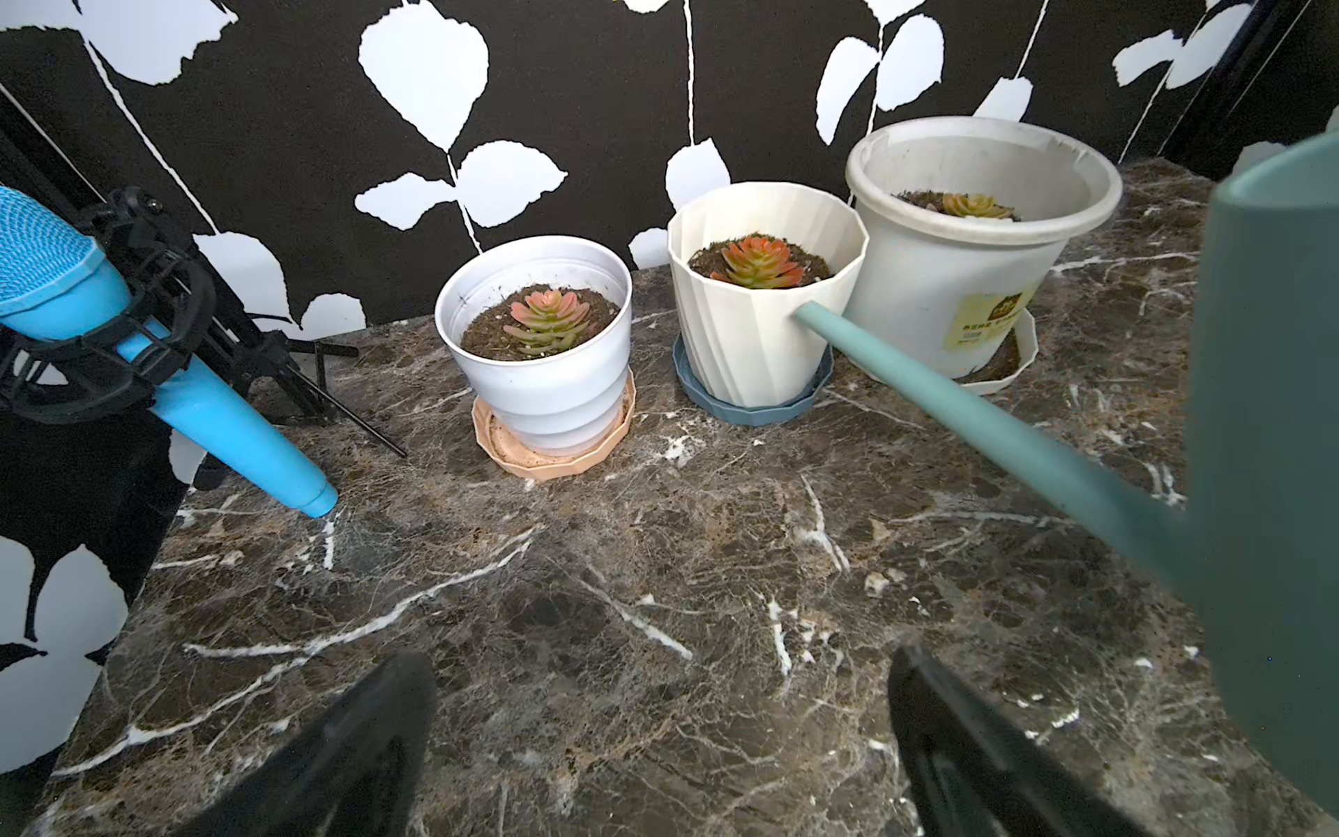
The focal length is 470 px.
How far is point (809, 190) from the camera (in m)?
0.359
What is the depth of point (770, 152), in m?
0.515
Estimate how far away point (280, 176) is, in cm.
41.6
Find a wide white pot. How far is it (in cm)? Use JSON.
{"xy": [555, 399], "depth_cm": 29.9}
